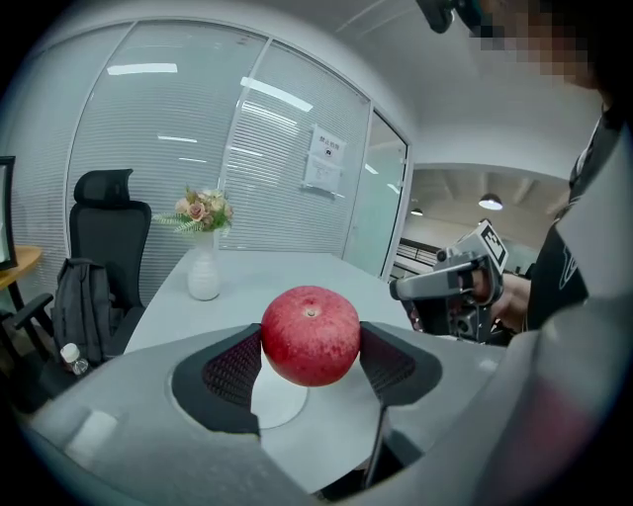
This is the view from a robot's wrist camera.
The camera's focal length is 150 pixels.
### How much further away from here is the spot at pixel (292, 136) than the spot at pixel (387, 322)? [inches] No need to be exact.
18

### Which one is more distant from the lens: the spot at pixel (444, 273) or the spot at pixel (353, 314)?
spot at pixel (444, 273)

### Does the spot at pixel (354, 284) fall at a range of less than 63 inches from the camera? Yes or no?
Yes

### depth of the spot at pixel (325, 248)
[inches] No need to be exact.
52

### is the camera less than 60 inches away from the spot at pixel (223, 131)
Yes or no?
Yes

